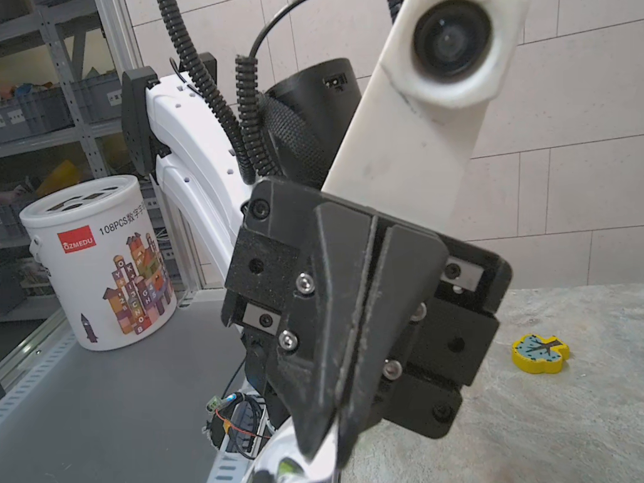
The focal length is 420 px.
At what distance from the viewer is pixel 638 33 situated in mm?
558

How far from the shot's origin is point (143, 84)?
35.9 centimetres

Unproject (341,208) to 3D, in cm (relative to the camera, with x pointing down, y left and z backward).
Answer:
(-1.0, -0.6, -14.6)

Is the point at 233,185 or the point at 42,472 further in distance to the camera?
the point at 42,472

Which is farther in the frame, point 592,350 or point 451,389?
point 592,350

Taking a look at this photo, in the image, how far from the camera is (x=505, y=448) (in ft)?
1.386

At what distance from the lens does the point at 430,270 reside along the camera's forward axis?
0.454 ft

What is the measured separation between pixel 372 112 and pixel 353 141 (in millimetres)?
11

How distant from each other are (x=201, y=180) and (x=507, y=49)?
0.250 metres

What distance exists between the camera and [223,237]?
0.322 m

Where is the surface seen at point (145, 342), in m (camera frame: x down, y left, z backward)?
(0.155, 0.292, -0.660)

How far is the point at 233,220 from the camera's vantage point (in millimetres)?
303

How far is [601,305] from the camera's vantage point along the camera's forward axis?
580 mm

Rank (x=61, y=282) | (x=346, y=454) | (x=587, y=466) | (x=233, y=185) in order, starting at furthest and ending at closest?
(x=61, y=282)
(x=587, y=466)
(x=233, y=185)
(x=346, y=454)

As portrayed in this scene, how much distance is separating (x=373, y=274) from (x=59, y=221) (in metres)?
0.585

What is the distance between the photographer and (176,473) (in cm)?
43.6

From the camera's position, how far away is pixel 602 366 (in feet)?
1.618

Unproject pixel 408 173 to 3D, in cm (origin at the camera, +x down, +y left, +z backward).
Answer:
(-2.3, -3.0, -16.1)

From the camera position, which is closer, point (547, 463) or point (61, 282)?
point (547, 463)

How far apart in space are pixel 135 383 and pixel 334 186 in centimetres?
53.7

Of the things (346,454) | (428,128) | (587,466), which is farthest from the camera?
(587,466)

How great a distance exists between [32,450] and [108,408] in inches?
3.77

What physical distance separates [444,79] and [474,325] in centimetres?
8.9
